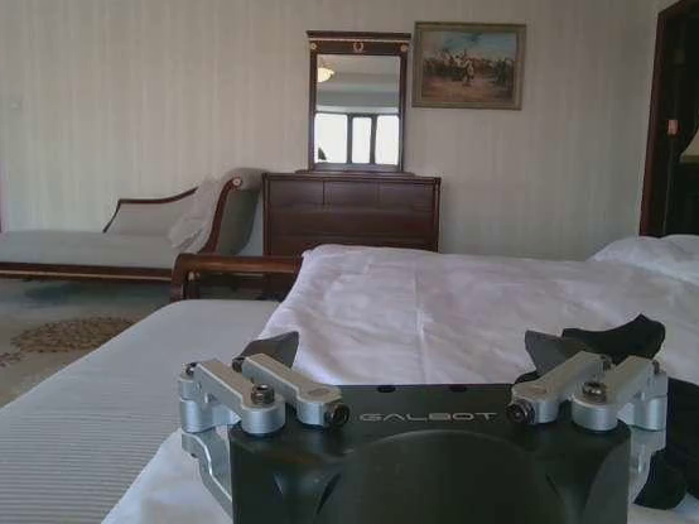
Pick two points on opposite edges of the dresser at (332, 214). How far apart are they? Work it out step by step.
True size ~ 112.5 cm
Opposite edges: (264, 214), (438, 214)
Size in pixels = 438 - 264 = 174 px
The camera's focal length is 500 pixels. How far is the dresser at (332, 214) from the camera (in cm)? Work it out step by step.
Depth = focal length * true size / size in pixels = 500 * 112.5 / 174 = 323.3 cm
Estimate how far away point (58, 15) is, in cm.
353.9
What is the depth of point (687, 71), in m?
3.379
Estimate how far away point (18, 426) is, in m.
0.847
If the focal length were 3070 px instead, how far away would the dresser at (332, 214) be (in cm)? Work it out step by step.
Depth = focal length * true size / size in pixels = 3070 * 112.5 / 174 = 1984.9 cm
